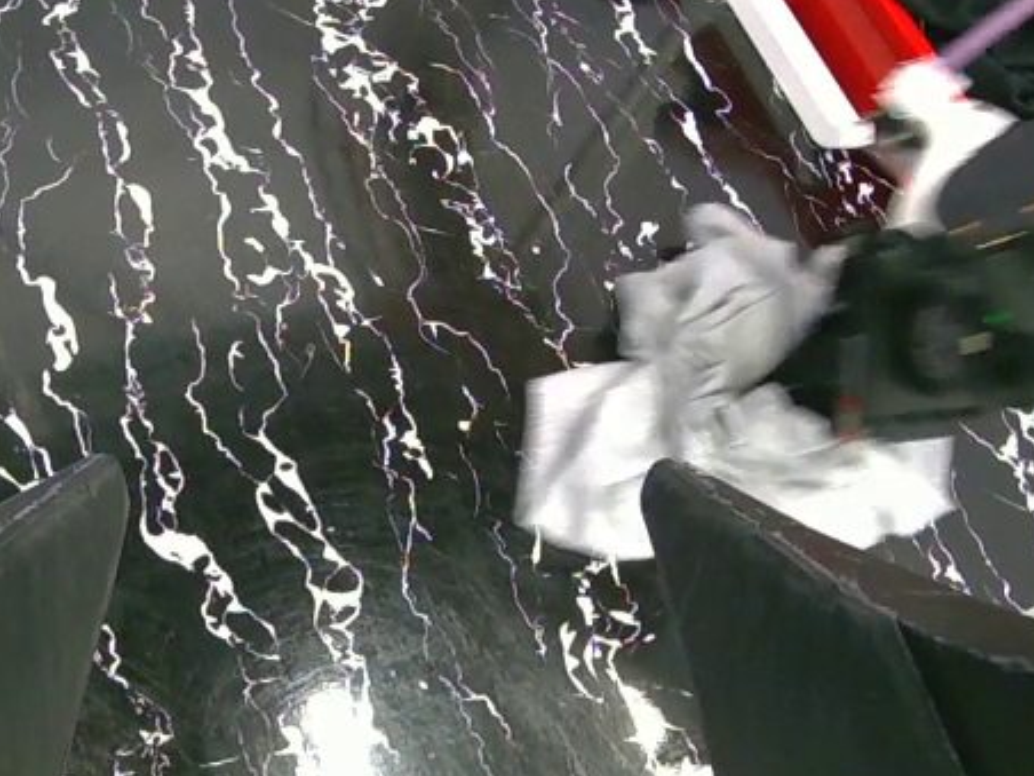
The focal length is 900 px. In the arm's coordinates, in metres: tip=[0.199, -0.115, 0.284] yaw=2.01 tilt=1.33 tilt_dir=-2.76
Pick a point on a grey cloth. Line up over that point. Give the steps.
Grey cloth: pixel (712, 319)
Going straight down, the gripper lands at: (241, 683)
Gap right in the image ≈ 0.228 m
Gap up in the image ≈ 0.190 m
Image right, in the arm's axes = (cos(yaw), sin(yaw)) = (cos(2.01), sin(2.01)) = (-0.425, 0.905)
Image up, in the arm's axes = (-sin(yaw), cos(yaw)) = (-0.905, -0.425)
Move = gap right × image right + gap up × image up = 0.228 × (-0.425, 0.905) + 0.190 × (-0.905, -0.425) = (-0.269, 0.126) m
Target = tip + move = (0.199, -0.115) + (-0.269, 0.126) = (-0.070, 0.011) m
Distance to move = √((-0.269)² + 0.126²) = 0.297 m
Lined up before the move (within 0.02 m)? 0.297 ≥ 0.02, so no
